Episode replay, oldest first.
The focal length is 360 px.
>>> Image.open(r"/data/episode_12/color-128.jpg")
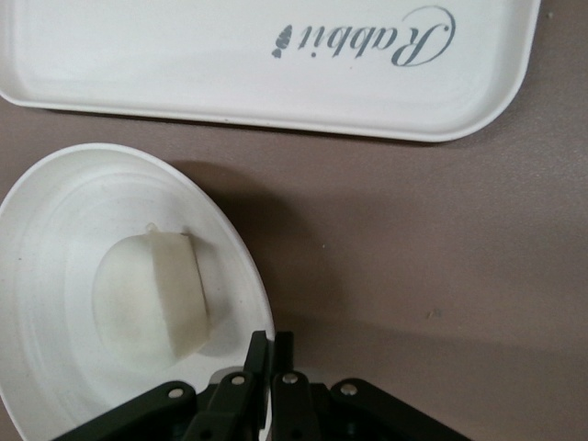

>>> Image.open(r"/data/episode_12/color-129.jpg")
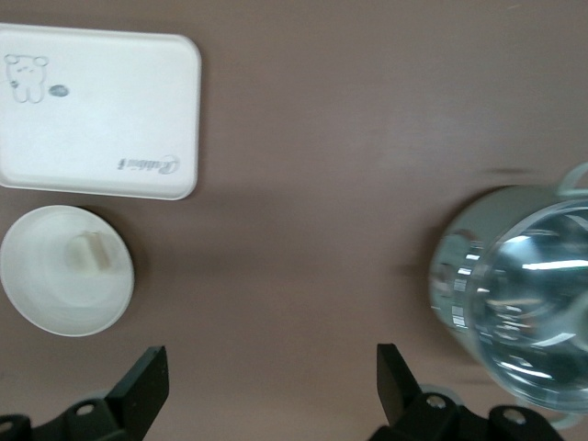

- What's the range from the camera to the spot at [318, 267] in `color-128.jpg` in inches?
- 7.5 inches
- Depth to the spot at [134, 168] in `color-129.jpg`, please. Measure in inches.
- 19.8 inches
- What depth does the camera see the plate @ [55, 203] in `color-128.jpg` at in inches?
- 7.5 inches
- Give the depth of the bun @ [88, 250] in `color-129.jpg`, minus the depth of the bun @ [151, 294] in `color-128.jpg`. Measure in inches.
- 14.1 inches
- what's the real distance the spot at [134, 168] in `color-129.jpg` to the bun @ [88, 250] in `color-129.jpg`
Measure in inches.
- 5.6 inches
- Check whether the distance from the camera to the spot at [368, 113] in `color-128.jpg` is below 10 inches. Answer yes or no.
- Yes
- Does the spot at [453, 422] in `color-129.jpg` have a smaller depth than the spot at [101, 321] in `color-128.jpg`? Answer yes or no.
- Yes
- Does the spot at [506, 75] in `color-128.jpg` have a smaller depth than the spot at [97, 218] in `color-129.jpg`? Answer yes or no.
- Yes
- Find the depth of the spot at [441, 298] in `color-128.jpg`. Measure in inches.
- 6.9 inches
